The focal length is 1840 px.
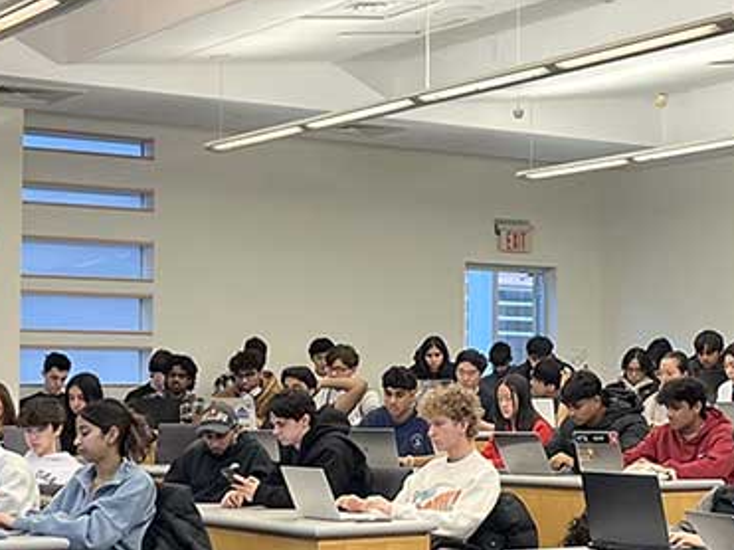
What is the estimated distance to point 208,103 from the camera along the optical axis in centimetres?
1381

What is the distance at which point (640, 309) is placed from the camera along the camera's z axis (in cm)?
1727

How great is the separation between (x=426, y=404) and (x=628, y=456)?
85.5 inches

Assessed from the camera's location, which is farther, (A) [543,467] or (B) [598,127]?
(B) [598,127]

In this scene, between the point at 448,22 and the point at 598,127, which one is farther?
the point at 598,127

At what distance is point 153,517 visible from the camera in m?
6.62

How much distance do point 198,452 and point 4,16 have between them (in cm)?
243

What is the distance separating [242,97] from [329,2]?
255 centimetres

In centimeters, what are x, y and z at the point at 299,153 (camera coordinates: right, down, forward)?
(-58, -105, 1588)

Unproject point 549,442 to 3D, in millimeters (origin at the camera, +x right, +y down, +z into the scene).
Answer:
(1097, 1008, 11080)

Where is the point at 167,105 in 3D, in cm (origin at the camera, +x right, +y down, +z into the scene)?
(-151, -128, 1391)

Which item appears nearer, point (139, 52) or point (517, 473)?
point (517, 473)

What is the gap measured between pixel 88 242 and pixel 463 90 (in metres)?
4.61

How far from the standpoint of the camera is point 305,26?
12.1 metres

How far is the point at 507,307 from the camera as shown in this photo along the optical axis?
17300mm

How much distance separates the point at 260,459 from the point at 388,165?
8709mm

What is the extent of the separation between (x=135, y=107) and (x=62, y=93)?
0.92m

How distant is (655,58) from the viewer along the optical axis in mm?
13243

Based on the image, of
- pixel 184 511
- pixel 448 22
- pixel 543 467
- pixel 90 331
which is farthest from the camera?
pixel 90 331

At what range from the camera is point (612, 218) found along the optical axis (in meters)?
17.7

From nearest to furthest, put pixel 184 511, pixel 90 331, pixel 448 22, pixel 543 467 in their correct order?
pixel 184 511 → pixel 543 467 → pixel 448 22 → pixel 90 331

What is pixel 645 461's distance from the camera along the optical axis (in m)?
9.01

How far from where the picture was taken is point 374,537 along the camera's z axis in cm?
692
